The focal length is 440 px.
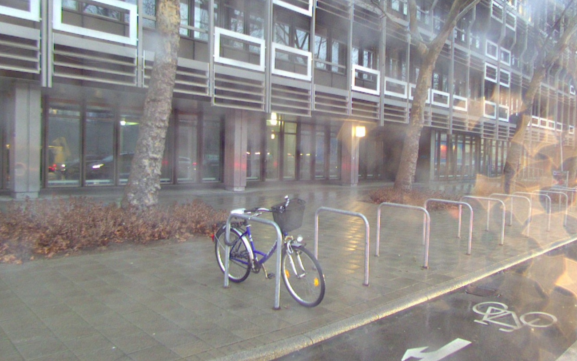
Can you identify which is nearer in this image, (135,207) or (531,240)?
(135,207)

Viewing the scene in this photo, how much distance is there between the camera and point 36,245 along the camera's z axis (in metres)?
6.14

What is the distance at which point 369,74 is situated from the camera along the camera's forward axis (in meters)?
26.0

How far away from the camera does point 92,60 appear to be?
12357 millimetres

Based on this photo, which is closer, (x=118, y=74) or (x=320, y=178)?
(x=118, y=74)

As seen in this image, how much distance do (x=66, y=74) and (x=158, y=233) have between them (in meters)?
5.88

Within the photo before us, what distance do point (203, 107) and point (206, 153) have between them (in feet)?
18.9

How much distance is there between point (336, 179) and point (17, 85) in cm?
1745

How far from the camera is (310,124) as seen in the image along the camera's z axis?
2437cm

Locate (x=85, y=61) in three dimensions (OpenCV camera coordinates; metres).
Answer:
(-5.79, -3.28, 12.24)

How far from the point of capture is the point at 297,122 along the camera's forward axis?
76.4 ft

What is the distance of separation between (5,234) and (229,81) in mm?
9048

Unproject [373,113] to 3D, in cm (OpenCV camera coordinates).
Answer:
(430, -326, 2239)

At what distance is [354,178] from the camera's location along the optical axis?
22.3 metres

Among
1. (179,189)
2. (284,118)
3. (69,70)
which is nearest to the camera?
(69,70)

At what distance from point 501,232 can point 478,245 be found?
87.9 inches

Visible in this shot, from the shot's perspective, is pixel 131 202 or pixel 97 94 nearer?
pixel 131 202

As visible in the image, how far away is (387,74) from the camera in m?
25.3

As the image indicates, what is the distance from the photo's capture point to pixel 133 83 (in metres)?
12.1

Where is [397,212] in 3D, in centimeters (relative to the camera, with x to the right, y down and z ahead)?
(304, 86, 1249)

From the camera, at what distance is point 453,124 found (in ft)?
87.1

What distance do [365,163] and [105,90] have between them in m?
18.0

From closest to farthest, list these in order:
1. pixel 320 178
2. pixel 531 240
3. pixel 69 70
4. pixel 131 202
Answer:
pixel 131 202
pixel 531 240
pixel 69 70
pixel 320 178
